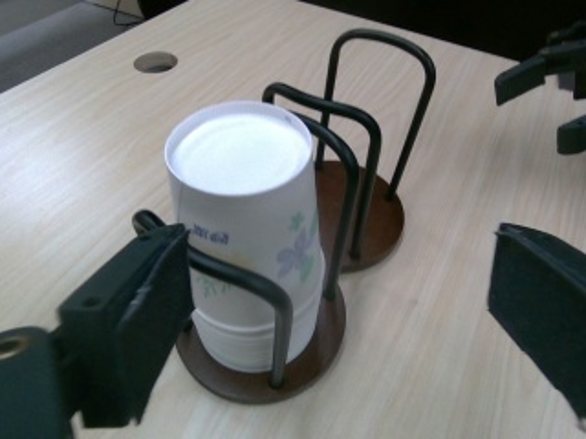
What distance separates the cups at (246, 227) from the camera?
138mm
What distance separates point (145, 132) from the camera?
376mm
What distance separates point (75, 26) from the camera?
1758mm
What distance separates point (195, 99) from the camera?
412mm
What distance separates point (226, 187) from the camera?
135mm
